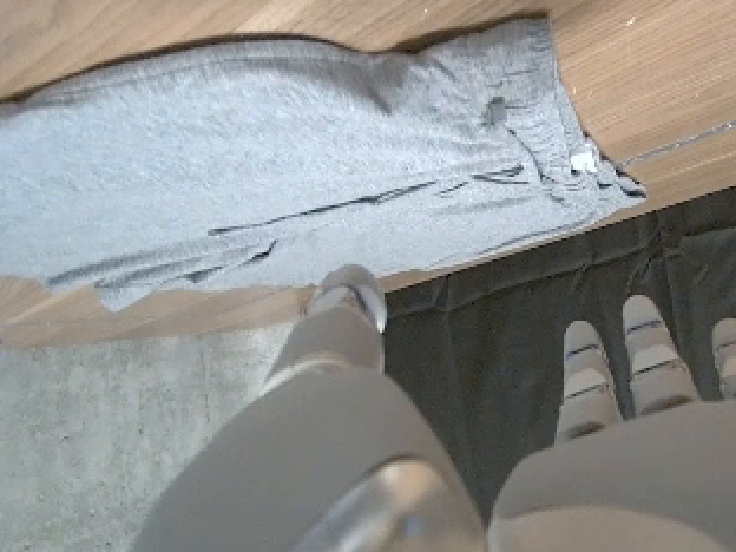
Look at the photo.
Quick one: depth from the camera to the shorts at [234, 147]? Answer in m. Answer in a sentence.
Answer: The distance from the camera to the shorts at [234, 147] is 0.316 meters.
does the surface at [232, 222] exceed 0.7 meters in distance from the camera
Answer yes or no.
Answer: no
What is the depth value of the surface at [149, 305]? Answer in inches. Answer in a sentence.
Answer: The surface at [149, 305] has a depth from the camera of 31.4 inches.
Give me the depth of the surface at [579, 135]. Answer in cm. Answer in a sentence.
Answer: The surface at [579, 135] has a depth from the camera of 34.5 centimeters.
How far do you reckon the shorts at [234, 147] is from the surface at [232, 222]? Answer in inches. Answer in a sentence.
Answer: The direct distance between the shorts at [234, 147] and the surface at [232, 222] works out to 6.2 inches.
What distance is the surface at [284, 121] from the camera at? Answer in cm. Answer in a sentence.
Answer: The surface at [284, 121] has a depth from the camera of 29.2 centimeters.
